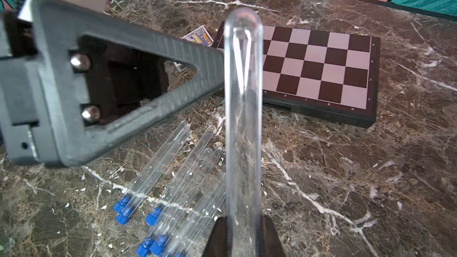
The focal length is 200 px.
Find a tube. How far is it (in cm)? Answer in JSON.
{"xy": [245, 167], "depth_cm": 7.5}
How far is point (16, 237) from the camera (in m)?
0.321
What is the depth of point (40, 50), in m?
0.080
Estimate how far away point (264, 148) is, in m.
0.314
